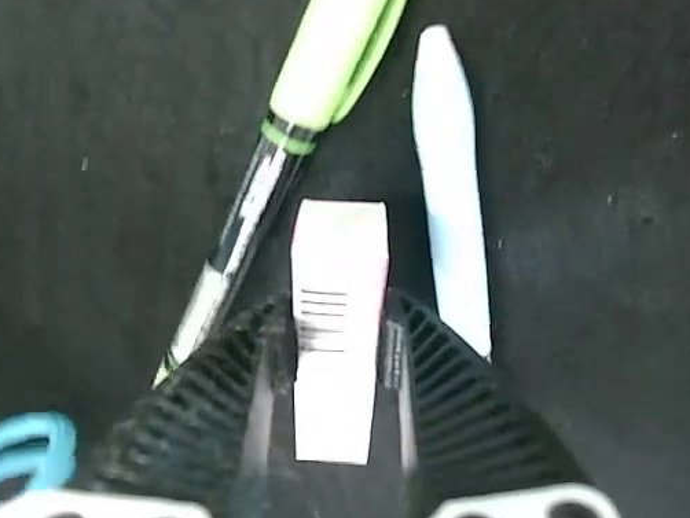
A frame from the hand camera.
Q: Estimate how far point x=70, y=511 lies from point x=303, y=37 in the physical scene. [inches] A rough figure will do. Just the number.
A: 3
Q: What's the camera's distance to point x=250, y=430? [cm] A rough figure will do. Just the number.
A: 10
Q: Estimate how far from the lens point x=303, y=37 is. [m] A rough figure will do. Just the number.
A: 0.11
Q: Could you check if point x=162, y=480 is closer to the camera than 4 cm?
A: no
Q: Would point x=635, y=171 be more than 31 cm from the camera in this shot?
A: no
